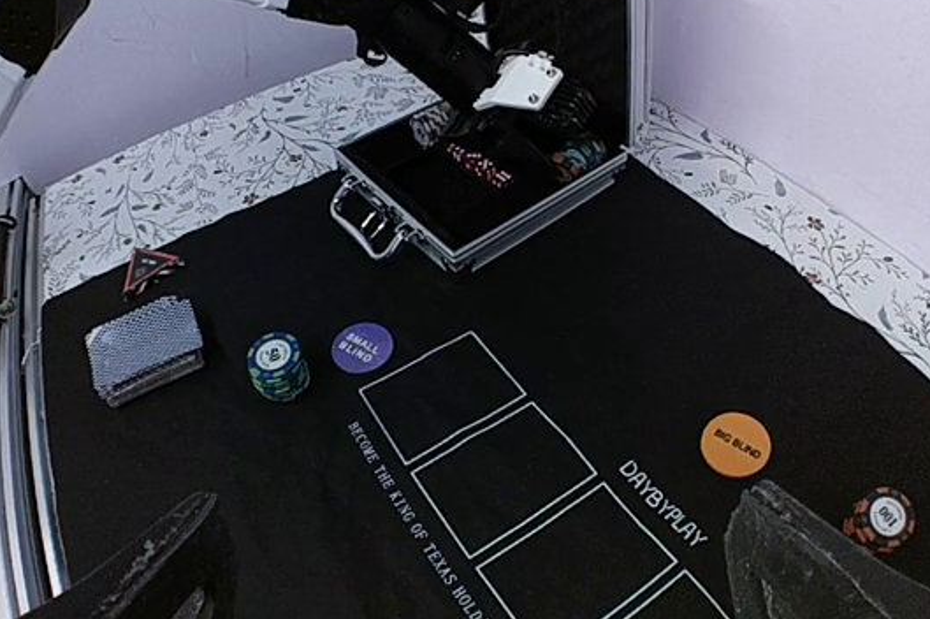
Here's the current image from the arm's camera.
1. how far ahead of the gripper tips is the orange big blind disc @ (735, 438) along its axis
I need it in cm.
19.5 centimeters.
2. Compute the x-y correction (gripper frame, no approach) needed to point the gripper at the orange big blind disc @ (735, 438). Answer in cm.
Right: 17.2 centimeters, down: 19.0 centimeters.
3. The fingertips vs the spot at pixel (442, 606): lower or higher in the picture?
Higher.
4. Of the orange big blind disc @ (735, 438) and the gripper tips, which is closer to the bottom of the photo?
The gripper tips.
